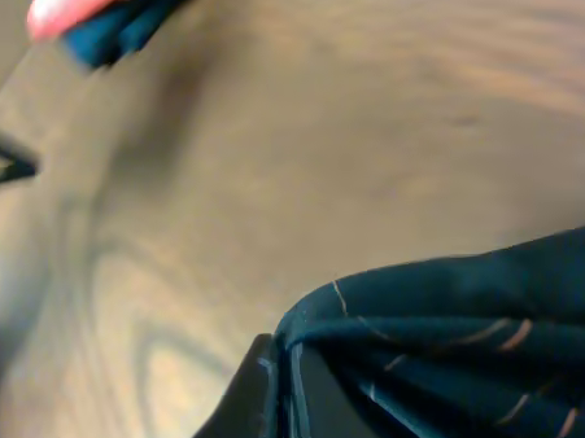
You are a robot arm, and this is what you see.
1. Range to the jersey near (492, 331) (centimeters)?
about 15.0cm
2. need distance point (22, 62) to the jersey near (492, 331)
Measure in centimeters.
about 90.5cm
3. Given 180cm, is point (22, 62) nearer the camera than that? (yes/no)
yes
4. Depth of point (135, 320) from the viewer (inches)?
about 11.1in
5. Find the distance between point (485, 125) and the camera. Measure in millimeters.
about 194mm
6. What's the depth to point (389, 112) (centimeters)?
about 22.9cm
